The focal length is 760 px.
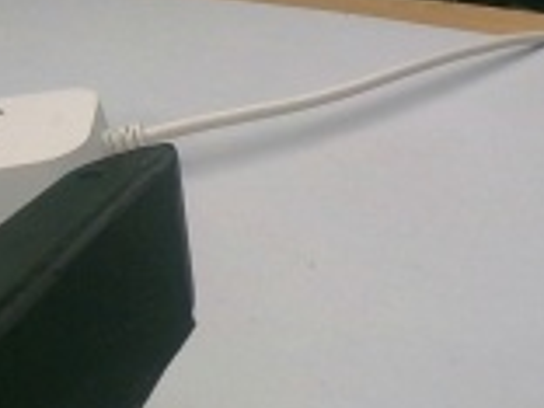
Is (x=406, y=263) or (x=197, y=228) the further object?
(x=197, y=228)

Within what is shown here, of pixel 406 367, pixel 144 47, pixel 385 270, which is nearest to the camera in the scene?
pixel 406 367

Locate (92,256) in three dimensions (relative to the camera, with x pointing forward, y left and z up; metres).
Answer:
(0.077, 0.016, -0.005)

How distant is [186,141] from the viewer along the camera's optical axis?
368 millimetres

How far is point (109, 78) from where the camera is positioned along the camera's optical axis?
44.7cm

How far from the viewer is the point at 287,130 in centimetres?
36.3

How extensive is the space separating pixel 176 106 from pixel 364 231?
0.16 metres

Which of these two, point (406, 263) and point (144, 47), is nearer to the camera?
point (406, 263)

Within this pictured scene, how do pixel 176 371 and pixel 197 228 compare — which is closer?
pixel 176 371

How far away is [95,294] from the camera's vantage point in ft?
0.25

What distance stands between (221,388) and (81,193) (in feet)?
0.52

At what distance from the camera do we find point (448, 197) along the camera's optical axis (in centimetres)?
29.6

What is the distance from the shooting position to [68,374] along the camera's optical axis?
0.241 feet

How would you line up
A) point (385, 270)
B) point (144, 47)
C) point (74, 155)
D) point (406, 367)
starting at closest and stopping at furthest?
point (406, 367)
point (385, 270)
point (74, 155)
point (144, 47)

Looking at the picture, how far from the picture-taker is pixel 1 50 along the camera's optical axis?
1.662ft

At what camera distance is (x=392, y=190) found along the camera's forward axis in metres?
0.31

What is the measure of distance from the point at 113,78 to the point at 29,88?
0.141ft

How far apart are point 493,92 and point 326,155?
9.9 cm

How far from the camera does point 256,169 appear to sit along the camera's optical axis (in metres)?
0.34

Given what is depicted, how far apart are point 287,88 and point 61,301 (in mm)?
343

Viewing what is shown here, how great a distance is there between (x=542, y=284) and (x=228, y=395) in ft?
0.34

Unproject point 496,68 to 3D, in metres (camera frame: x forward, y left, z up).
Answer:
(0.396, -0.122, 0.074)

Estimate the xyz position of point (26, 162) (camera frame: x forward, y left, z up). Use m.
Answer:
(0.302, 0.087, 0.016)
